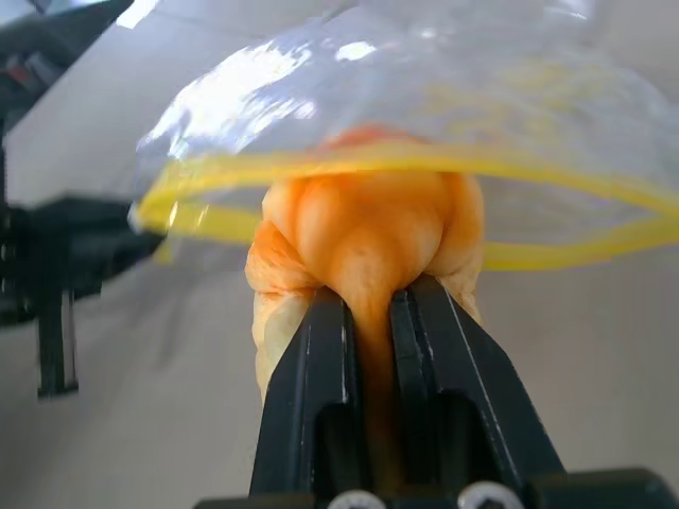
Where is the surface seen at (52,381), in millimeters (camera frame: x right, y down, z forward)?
(-118, 53, 172)

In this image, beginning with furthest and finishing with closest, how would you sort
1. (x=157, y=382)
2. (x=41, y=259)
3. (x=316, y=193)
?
(x=157, y=382)
(x=41, y=259)
(x=316, y=193)

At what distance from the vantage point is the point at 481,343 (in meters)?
0.07

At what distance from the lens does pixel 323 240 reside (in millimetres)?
78

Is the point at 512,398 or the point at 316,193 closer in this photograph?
the point at 512,398

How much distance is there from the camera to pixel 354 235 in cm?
7.5

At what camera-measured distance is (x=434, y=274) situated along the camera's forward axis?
0.09 meters

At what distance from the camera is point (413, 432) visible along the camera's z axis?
62 mm

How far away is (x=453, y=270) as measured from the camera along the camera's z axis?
8.7 centimetres

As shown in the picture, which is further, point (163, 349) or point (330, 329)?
point (163, 349)

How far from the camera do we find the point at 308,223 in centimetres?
8.2

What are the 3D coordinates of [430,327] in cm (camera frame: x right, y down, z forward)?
(1.5, 1.2, 6.7)

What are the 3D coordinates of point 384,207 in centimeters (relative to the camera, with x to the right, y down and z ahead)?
(0.9, -0.9, 7.8)

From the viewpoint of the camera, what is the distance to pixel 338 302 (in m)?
0.08

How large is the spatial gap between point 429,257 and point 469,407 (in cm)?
3.0

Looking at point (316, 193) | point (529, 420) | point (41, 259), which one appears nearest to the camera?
point (529, 420)

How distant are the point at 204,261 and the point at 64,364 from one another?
90 mm

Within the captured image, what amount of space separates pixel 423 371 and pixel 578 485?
0.075ft

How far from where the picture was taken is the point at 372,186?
0.262ft

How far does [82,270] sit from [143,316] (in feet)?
0.25

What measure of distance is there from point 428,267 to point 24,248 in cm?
16.2

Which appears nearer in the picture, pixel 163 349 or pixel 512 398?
pixel 512 398

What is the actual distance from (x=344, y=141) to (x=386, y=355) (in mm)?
46
